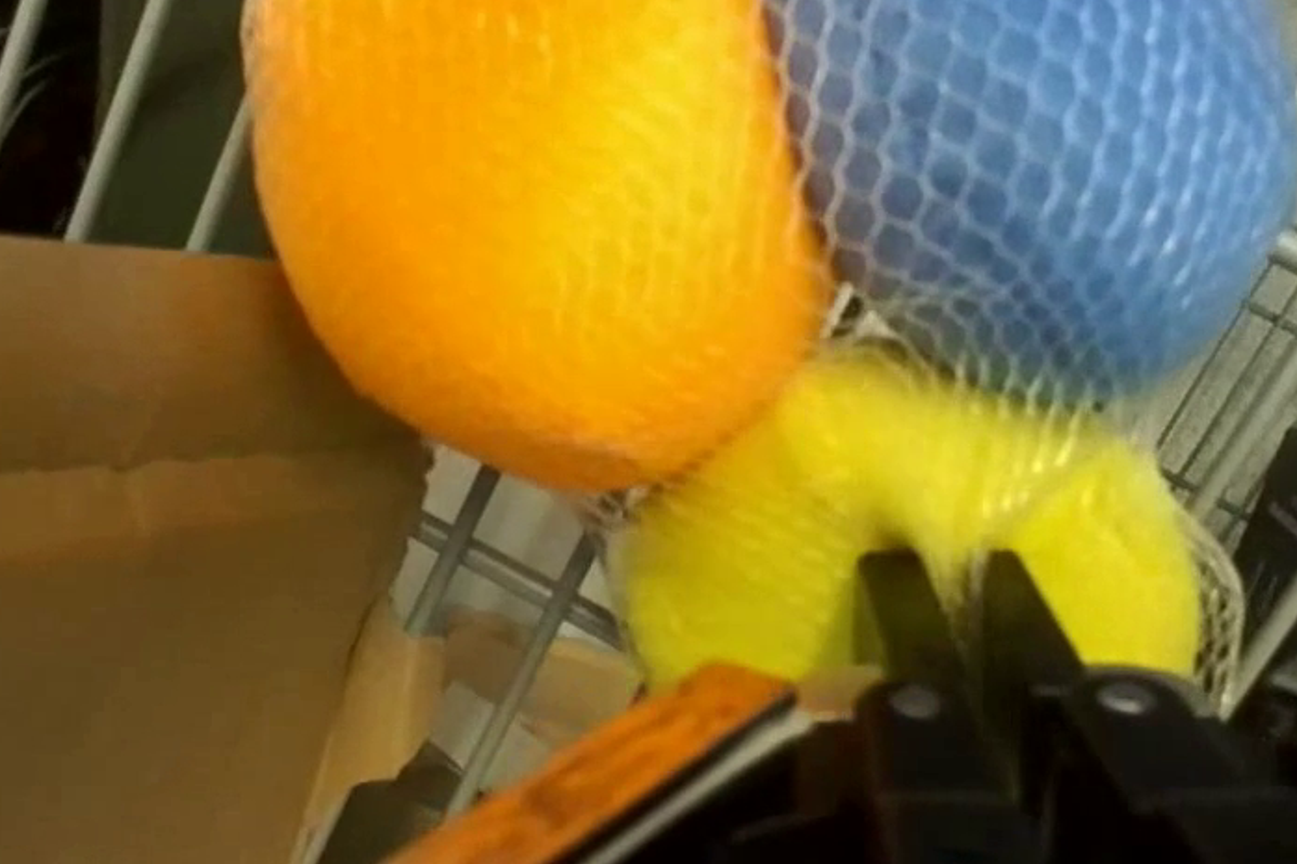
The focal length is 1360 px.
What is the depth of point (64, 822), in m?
0.185
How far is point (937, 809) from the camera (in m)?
0.103
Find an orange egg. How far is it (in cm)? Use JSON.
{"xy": [521, 134], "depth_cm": 15.0}
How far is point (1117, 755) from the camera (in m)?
0.119
